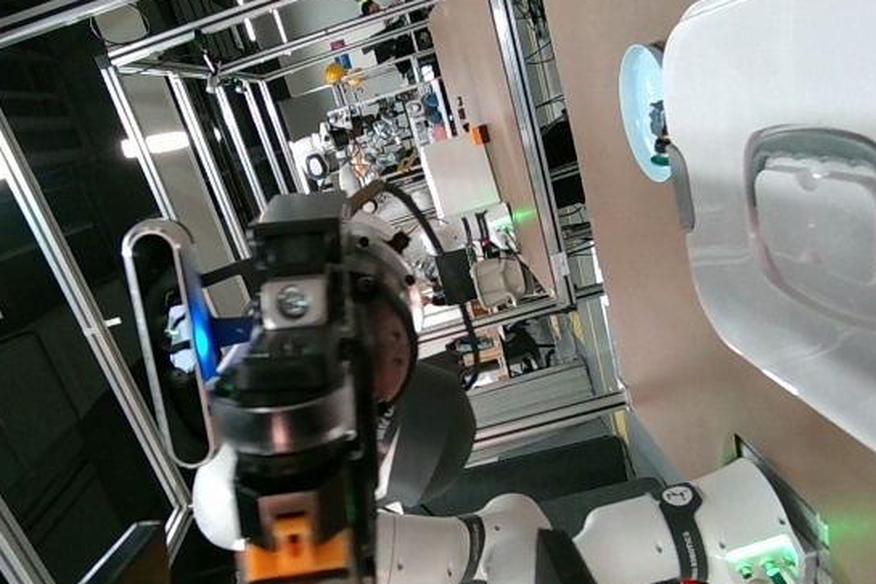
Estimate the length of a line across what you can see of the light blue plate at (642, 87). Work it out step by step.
True span ≈ 18.3 cm
Edge pixels: (638, 45), (647, 173)
Span in pixels = sqrt((647 - 638)^2 + (173 - 45)^2) = 128 px
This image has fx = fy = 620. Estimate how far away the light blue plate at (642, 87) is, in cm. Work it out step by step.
Depth = focal length * true span / span in pixels = 620 * 18.3 / 128 = 88.6 cm
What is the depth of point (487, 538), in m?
0.873
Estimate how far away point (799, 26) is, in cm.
28.1
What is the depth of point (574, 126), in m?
1.291
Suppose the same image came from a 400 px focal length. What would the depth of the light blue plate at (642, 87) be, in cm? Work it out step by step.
Depth = focal length * true span / span in pixels = 400 * 18.3 / 128 = 57.2 cm
